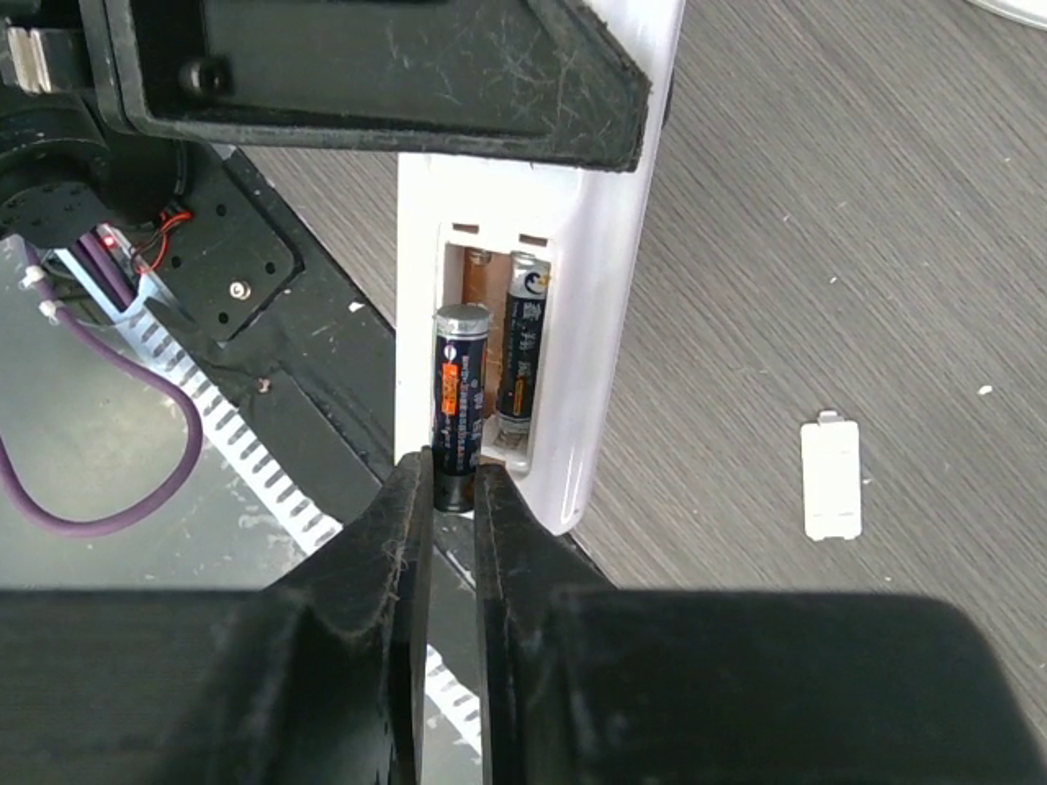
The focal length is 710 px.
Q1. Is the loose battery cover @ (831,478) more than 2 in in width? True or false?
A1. False.

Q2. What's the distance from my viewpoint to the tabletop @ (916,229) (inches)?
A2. Roughly 11.8 in.

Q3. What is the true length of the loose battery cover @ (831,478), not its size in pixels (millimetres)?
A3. Roughly 61 mm.

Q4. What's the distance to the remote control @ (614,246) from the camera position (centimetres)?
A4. Roughly 13.0 cm.

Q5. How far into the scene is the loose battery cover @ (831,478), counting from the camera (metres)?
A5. Roughly 0.328 m.

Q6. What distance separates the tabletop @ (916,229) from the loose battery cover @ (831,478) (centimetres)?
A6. Roughly 11.5 cm.

